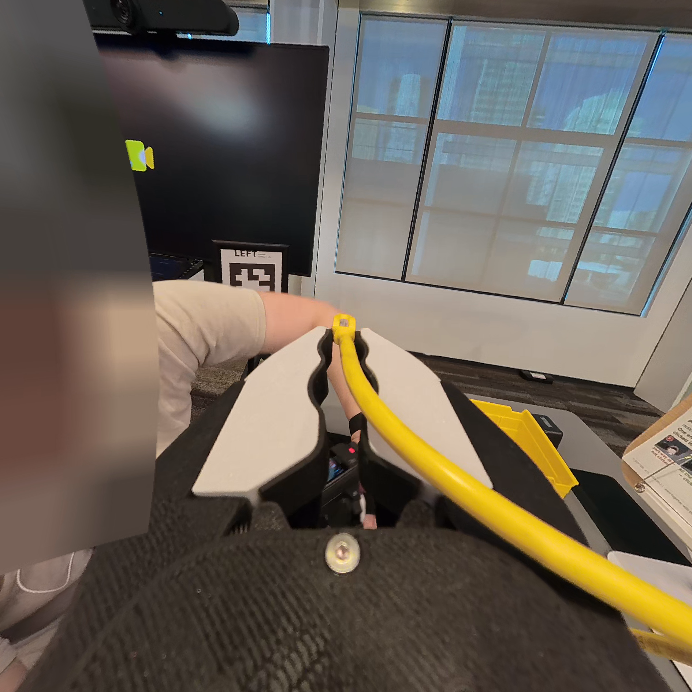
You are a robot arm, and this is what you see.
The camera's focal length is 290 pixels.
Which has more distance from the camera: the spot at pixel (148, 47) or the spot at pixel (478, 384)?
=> the spot at pixel (478, 384)
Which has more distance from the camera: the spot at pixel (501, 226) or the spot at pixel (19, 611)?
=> the spot at pixel (501, 226)
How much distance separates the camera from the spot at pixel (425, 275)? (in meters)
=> 2.96 m
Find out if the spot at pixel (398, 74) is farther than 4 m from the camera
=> no
